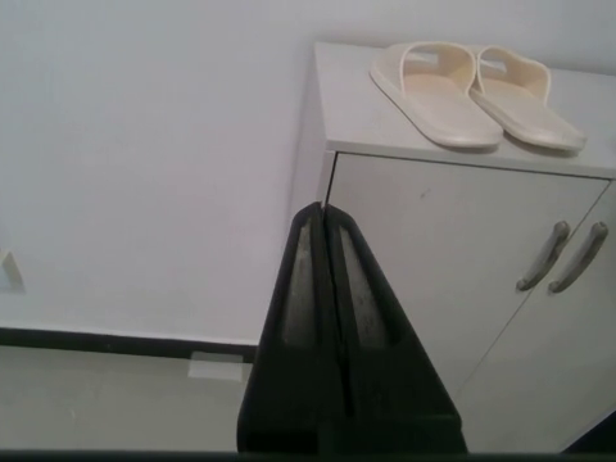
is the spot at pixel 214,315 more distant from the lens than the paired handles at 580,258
Yes.
